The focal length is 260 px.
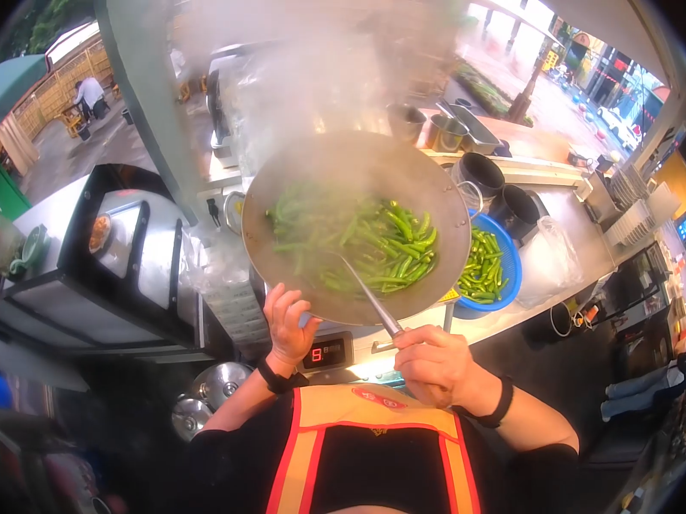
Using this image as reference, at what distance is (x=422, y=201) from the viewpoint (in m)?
0.570

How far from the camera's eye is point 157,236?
0.701m

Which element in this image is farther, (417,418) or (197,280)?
(197,280)

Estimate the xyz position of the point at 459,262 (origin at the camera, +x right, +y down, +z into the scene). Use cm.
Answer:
(22.2, 0.8, 46.7)

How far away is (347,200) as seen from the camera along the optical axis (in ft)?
1.817

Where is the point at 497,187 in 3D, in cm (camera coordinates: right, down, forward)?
(49.4, -22.7, 71.8)

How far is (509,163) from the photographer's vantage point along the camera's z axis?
37.46 inches

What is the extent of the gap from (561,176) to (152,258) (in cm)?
186.0

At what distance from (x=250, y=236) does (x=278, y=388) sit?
27.7 centimetres

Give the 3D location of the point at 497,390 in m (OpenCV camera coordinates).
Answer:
(0.198, 0.167, 0.260)

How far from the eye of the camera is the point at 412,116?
85.6cm

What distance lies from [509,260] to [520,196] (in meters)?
0.224

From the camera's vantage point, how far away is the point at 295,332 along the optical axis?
39.7 centimetres

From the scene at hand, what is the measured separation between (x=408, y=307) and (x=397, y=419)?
193 mm

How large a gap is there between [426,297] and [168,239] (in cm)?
85.4

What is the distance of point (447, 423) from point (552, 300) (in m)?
0.769

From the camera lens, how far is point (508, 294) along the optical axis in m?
0.655

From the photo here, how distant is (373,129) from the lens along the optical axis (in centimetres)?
64.2

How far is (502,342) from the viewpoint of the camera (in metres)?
1.429
